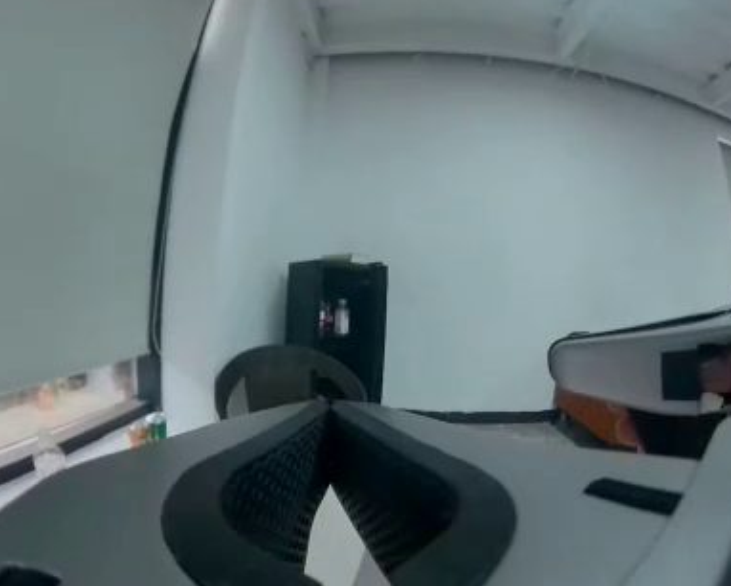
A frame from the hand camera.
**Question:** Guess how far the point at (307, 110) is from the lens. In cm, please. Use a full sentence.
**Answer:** The depth of the point at (307, 110) is 188.6 centimeters.

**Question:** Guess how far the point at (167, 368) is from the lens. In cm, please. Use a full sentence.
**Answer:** The depth of the point at (167, 368) is 96.3 centimeters.

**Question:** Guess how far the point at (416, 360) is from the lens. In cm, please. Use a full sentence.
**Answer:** The depth of the point at (416, 360) is 204.4 centimeters.

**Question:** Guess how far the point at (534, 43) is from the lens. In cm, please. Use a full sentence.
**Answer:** The depth of the point at (534, 43) is 167.2 centimeters.

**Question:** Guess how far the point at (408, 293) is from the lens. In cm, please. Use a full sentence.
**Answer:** The depth of the point at (408, 293) is 202.1 centimeters.

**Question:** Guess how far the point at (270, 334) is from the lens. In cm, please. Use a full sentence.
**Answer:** The depth of the point at (270, 334) is 152.1 centimeters.

